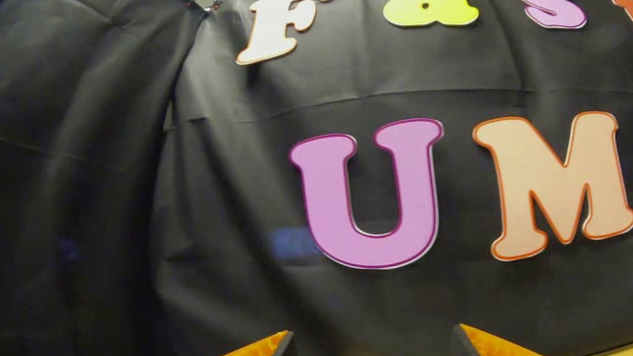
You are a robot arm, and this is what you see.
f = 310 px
Question: Which sits closer to the camera, the spot at (x=512, y=220) or the spot at (x=282, y=113), in this frame?
1. the spot at (x=282, y=113)
2. the spot at (x=512, y=220)
Answer: 2

Question: Roughly how far is the spot at (x=213, y=79) from the spot at (x=296, y=224) in the actual scene?
1. 941 millimeters
2. 254 millimeters
3. 489 millimeters
4. 1808 millimeters
Answer: 3

Question: what depth is the spot at (x=312, y=96) at
1. 384 millimeters
2. 632 millimeters
Answer: 2

Question: How far away does the spot at (x=400, y=248) sit from the point where this was shot?
1. 526 millimeters
2. 246 millimeters
3. 115 millimeters
Answer: 1

